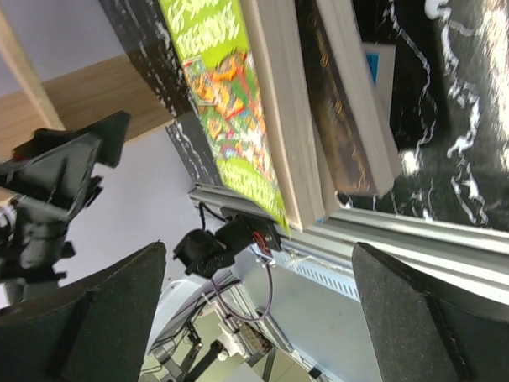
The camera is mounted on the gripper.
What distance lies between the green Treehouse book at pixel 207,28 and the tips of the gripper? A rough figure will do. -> Approx. 16 centimeters
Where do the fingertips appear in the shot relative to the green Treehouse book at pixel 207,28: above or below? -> Below
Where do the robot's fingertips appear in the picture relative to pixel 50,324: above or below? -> Above
